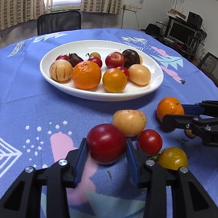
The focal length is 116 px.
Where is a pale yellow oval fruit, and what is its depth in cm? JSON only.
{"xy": [129, 122], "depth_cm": 12.4}
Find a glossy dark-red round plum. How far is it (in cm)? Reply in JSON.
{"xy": [106, 143], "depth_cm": 9.7}
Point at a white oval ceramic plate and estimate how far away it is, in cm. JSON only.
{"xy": [157, 85], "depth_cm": 16.7}
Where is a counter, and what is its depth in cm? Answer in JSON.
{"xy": [11, 108], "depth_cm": 14.5}
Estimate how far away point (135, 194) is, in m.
0.096
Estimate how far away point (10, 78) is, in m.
0.195
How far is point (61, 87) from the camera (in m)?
0.140
